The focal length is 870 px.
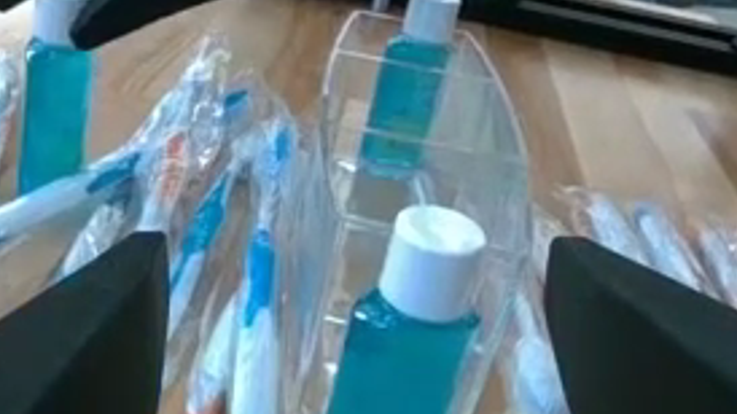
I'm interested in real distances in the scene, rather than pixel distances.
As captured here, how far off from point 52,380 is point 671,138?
0.533m

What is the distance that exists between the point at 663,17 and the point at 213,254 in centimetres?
53.0

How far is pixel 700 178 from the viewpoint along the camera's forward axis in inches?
20.05

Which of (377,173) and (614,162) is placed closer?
(377,173)

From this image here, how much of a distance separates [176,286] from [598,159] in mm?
280

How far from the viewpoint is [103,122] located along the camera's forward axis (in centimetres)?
41.7

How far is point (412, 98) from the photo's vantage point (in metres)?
0.408

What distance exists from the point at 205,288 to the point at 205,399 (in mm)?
57

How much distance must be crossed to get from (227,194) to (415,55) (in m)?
0.112

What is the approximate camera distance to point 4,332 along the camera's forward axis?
7.6 cm

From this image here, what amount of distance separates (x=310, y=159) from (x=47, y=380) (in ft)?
1.039

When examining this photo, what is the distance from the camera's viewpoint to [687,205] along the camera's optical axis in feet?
1.557

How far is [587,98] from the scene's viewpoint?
58.8cm

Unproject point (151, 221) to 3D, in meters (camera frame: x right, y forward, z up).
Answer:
(-0.083, 0.327, -0.005)

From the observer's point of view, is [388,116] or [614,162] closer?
[388,116]

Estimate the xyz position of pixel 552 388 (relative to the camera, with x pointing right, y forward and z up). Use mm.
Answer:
(56, 282, -55)

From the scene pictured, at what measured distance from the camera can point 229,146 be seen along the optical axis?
0.384 meters

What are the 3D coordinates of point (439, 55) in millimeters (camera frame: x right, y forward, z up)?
(32, 402, 70)

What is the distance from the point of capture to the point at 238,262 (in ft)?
1.080

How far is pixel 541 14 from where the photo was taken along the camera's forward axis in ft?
2.225
